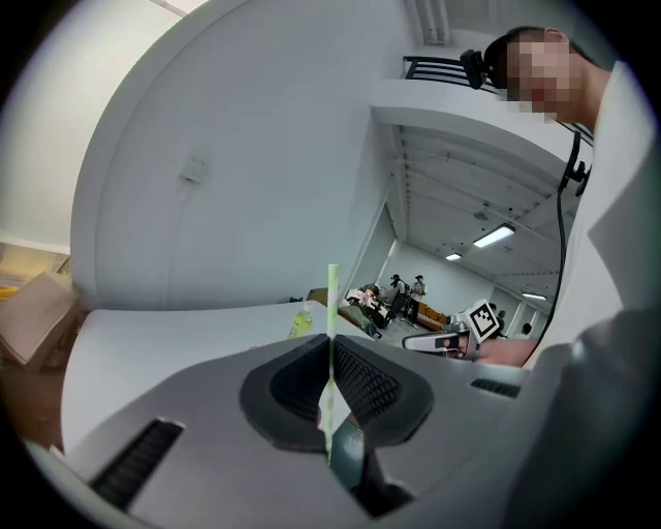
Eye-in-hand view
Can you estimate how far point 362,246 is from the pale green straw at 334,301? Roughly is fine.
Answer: 196 centimeters
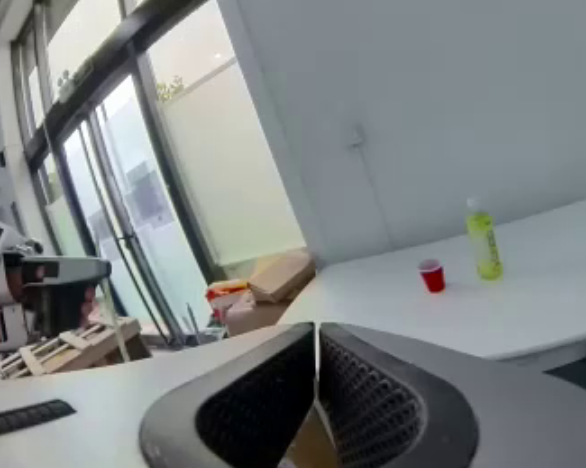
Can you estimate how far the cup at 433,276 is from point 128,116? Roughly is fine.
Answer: 219 centimeters
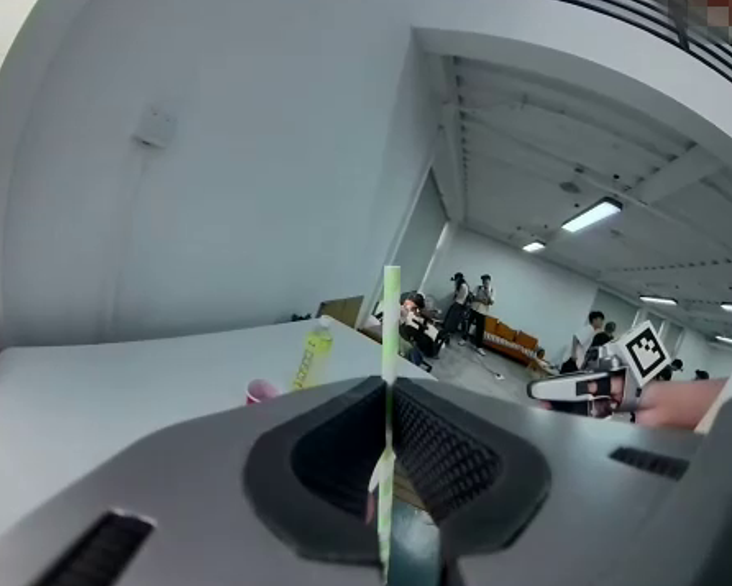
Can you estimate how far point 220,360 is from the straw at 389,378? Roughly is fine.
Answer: 64 centimeters
